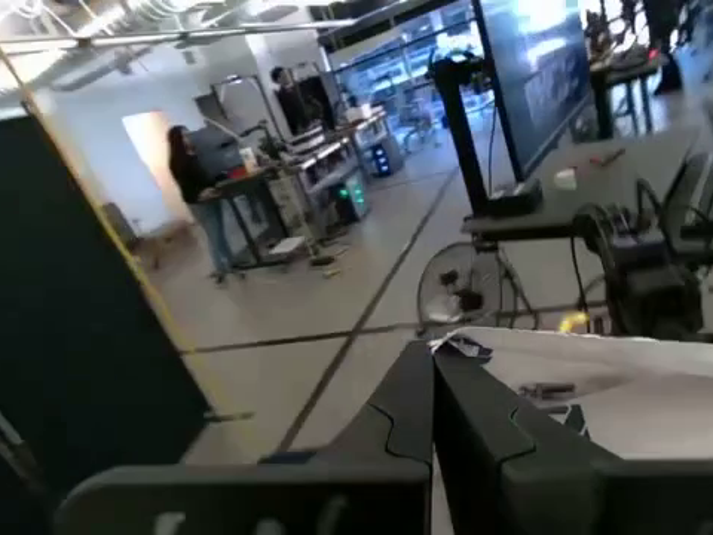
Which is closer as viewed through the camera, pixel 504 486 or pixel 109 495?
pixel 109 495

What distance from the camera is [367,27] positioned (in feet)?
14.131

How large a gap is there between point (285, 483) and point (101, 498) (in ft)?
0.046

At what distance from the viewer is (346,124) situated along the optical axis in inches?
175.24

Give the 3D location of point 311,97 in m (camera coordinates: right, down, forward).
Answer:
(-0.402, -1.526, 4.356)

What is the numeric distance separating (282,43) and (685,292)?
4.586 metres

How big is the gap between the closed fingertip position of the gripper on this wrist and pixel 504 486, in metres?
0.053

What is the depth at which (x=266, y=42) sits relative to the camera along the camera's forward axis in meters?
4.431

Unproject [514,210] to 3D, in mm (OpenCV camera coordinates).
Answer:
(399, -144, 1195)

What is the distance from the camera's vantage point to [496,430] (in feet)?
0.212

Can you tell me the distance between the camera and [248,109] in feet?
13.910

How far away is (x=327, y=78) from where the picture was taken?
4.437m

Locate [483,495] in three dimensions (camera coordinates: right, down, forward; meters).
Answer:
(0.018, 0.032, 0.065)

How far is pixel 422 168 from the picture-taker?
4.839 meters

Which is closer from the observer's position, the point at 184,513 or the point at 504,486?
the point at 184,513

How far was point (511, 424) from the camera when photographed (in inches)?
2.59

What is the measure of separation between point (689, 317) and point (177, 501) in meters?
0.564

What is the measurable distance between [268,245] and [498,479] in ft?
13.292

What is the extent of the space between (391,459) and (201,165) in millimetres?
4107

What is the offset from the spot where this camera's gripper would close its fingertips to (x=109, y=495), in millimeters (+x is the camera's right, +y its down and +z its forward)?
(-34, -3, -72)

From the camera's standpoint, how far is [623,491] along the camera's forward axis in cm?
3.4
